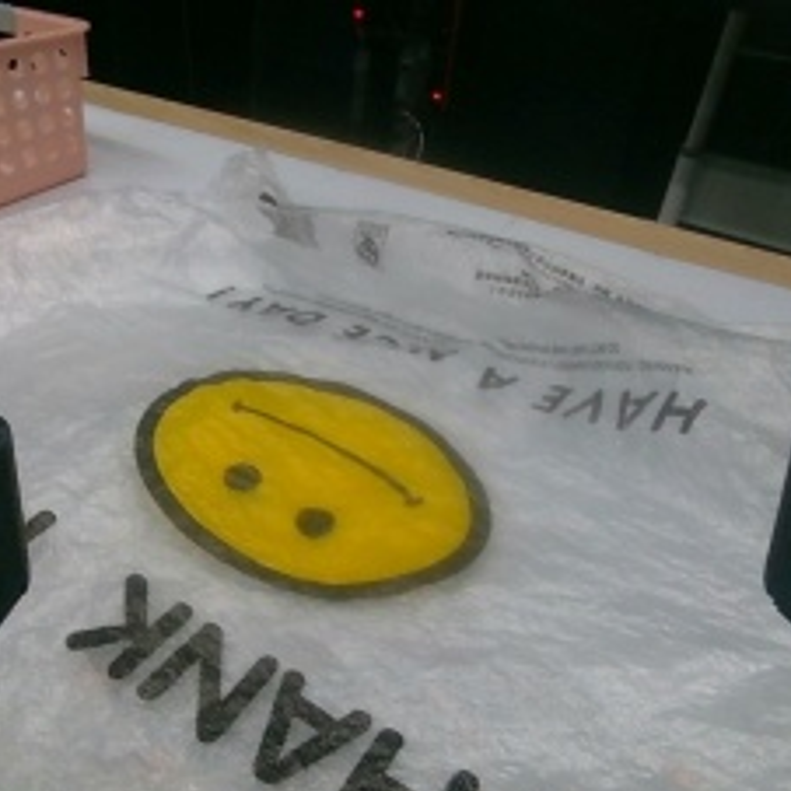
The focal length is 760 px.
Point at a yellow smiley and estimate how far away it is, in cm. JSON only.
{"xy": [309, 481], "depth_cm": 24.2}
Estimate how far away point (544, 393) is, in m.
0.282
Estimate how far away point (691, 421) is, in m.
0.249
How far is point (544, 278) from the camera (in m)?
0.299
